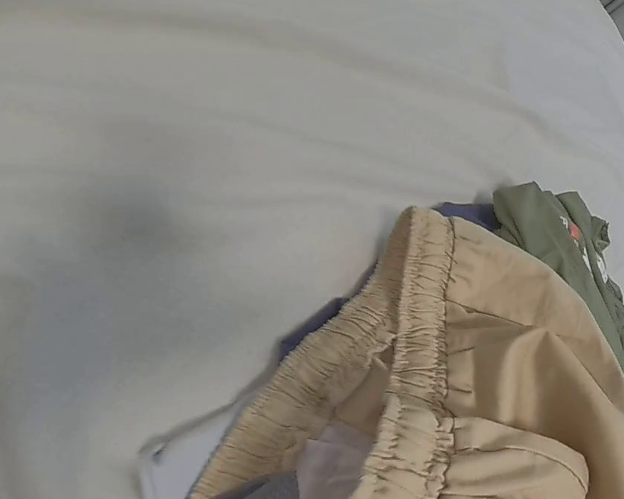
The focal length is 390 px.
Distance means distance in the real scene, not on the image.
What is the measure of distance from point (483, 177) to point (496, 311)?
167mm

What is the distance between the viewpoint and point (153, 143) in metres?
0.235

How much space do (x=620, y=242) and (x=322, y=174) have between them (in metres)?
0.405

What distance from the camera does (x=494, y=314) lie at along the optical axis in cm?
19.9

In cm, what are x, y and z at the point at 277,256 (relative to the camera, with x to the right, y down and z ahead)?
(-2.1, 0.4, 24.0)

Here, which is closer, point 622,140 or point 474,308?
point 474,308

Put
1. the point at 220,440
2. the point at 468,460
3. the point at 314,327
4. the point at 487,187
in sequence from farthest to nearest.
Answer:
the point at 487,187, the point at 314,327, the point at 220,440, the point at 468,460

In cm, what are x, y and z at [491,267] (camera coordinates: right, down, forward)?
(10.7, 1.0, 21.6)

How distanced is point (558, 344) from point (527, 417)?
4.2 cm

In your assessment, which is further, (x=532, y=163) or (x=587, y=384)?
(x=532, y=163)

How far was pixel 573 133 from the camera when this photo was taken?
422 mm

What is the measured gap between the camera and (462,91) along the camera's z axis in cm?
35.3

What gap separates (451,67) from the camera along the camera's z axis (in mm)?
360

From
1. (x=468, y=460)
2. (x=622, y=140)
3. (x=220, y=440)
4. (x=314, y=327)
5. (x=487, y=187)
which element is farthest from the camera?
(x=622, y=140)

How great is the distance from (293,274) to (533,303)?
14.6cm

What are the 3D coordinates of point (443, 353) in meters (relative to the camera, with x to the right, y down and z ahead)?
(0.064, 0.053, 0.182)

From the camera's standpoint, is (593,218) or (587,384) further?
(593,218)

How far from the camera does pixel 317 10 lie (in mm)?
319

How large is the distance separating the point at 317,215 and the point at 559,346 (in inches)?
6.64

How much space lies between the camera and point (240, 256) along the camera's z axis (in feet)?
0.765

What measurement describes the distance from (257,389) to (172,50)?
8.72 inches

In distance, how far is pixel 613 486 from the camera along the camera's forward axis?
0.387 ft

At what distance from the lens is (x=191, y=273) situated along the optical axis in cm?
22.1
